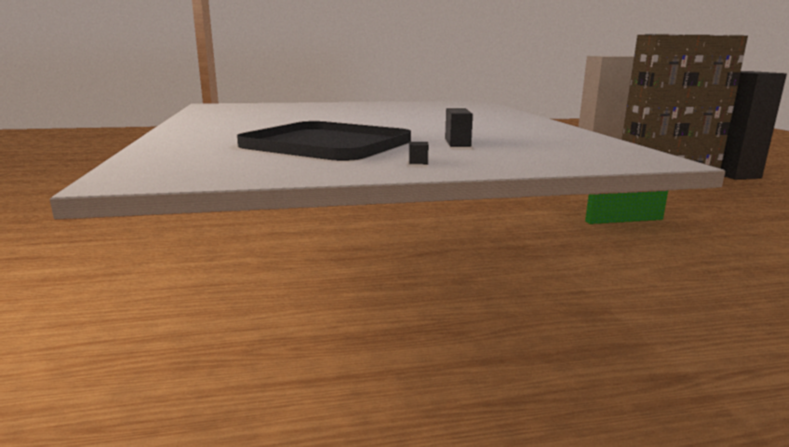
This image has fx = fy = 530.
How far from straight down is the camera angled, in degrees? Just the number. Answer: 71
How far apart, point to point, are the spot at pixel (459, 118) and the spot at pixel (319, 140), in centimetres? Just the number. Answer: 27.7
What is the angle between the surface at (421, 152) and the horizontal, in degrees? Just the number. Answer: 90
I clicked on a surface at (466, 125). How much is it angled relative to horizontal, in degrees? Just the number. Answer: 90
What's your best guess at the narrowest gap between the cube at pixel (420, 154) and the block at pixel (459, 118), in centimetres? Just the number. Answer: 13.4
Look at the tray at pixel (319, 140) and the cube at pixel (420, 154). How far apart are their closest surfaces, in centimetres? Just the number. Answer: 7.1
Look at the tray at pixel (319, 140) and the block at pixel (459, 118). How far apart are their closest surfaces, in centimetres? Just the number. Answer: 7.1
